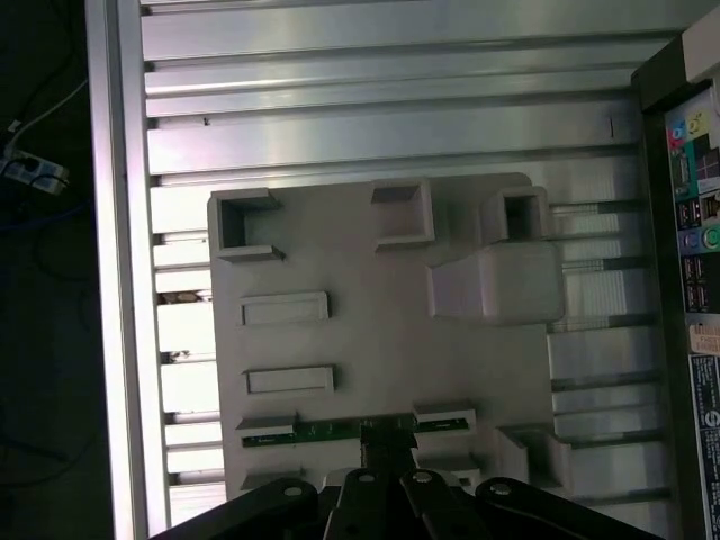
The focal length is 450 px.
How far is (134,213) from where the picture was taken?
299 millimetres

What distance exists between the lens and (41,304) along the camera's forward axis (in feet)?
3.634

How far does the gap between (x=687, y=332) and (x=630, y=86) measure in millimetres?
171

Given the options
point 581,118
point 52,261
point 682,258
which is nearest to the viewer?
point 682,258

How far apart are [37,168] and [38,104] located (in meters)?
0.175

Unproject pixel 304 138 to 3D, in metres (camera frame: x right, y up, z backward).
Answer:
(-0.037, 0.094, -0.304)

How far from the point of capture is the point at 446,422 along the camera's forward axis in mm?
271

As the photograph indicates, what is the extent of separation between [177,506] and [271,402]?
0.096m

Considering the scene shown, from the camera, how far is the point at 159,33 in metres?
0.305

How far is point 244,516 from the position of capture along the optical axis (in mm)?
98

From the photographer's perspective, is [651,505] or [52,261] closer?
[651,505]

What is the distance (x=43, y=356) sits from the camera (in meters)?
1.103

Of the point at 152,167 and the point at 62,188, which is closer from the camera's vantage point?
the point at 152,167

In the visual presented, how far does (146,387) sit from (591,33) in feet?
1.285

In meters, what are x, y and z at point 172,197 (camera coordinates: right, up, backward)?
(-0.125, 0.054, -0.300)

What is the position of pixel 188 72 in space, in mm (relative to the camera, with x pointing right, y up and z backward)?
(-117, 141, -305)

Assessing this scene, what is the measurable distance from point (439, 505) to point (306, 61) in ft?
0.962

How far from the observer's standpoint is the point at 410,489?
4.44 inches

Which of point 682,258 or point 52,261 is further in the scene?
point 52,261

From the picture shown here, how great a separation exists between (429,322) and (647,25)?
26.1 centimetres

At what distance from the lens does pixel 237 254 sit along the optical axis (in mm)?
255

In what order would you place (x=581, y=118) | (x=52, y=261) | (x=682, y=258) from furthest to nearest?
(x=52, y=261) > (x=581, y=118) > (x=682, y=258)

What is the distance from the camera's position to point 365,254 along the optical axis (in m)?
0.293
